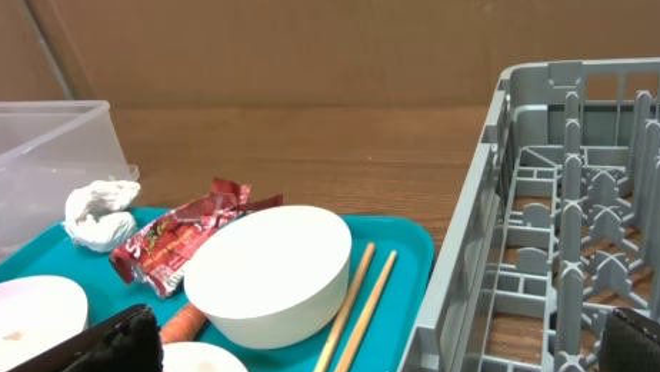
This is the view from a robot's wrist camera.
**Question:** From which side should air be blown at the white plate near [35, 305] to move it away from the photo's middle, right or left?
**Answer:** Right.

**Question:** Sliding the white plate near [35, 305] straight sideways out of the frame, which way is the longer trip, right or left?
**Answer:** Right.

